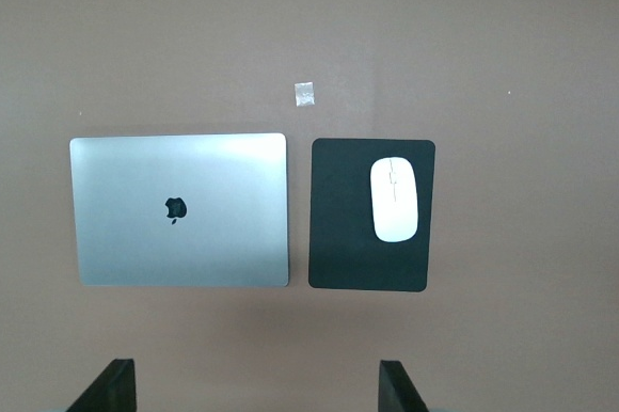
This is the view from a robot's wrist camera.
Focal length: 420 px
The longest side of the white mouse is approximately 0.111 m.
Measured across, the white mouse comes to 0.058 m.
The camera depth at the white mouse is 0.535 m.
Relative to the camera, the closed silver laptop sits at a depth of 0.574 m.
